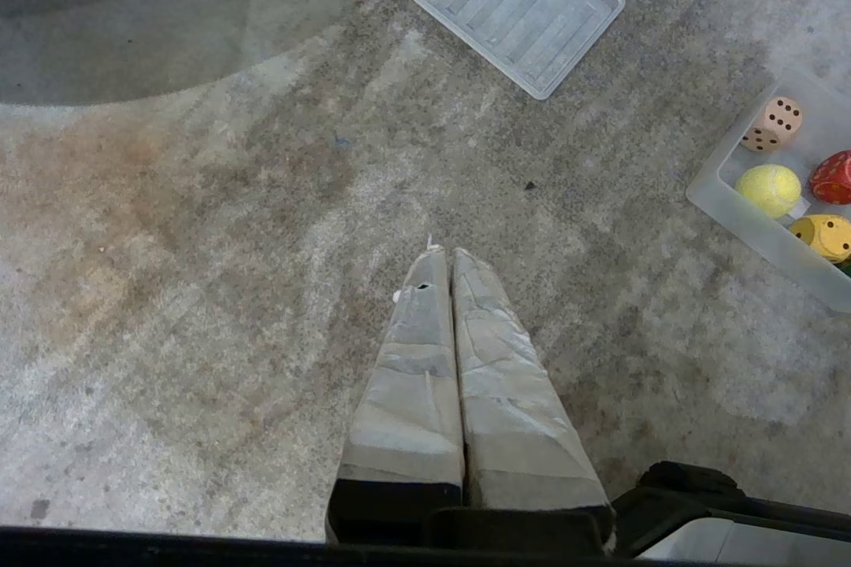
viewer distance to the fuzzy yellow-green tennis ball ... 583 millimeters
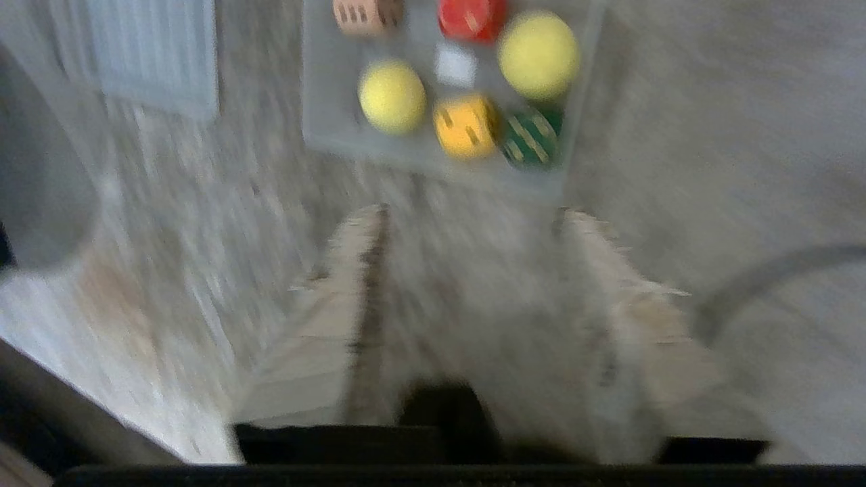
viewer distance to the fuzzy yellow-green tennis ball at pixel <539, 51> ... 376 millimeters
